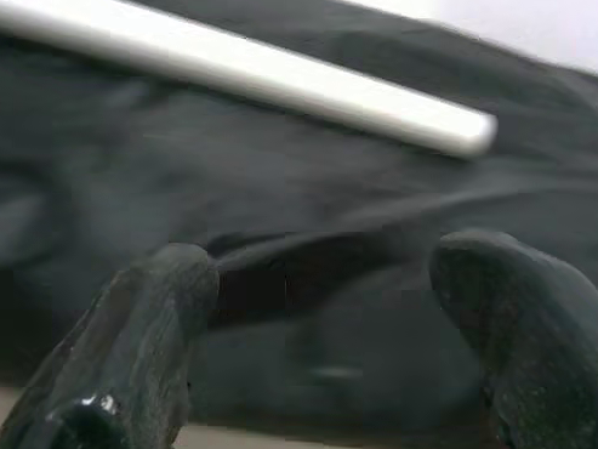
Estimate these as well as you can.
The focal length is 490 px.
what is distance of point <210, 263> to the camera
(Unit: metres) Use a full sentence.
The distance from the camera to point <210, 263> is 0.098 metres.
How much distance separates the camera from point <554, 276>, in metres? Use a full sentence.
Looking through the camera, point <554, 276> is about 0.073 metres away.
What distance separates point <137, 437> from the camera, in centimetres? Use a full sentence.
Along the camera's viewing axis, point <137, 437> is 6.3 centimetres out.
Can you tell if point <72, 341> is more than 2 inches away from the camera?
Yes
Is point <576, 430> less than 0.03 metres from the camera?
No
